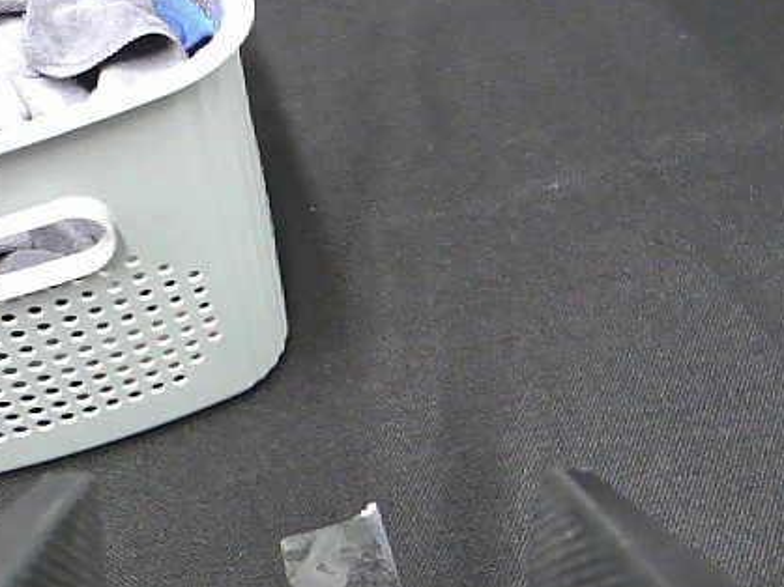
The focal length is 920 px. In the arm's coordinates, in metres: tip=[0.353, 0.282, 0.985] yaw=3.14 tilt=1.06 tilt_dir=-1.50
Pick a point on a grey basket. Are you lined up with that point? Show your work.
Grey basket: pixel (92, 260)
Where the gripper would land, going straight down: below the picture
Error right in the picture ~ -0.092 m
Error up in the picture ~ 0.171 m
Picture right, in the arm's axes = (cos(yaw), sin(yaw)) = (cos(3.14), sin(3.14)) = (-1.000, 0.002)
Picture up, in the arm's axes = (-sin(yaw), cos(yaw)) = (-0.002, -1.000)
Move = error right * picture right + error up * picture up = -0.092 * (-1.000, 0.002) + 0.171 * (-0.002, -1.000) = (0.092, -0.171) m
Target = tip + move = (0.353, 0.282) + (0.092, -0.171) = (0.445, 0.111) m
Length of the move = sqrt(0.092**2 + (-0.171)**2) = 0.194 m
Lined up (within 0.02 m)? 0.194 >= 0.02, so no
